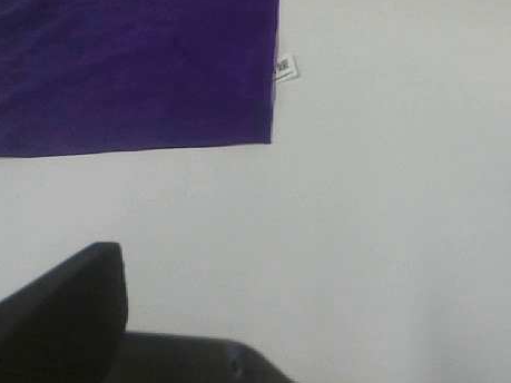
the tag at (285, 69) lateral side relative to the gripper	left
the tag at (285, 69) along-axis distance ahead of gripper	332 mm
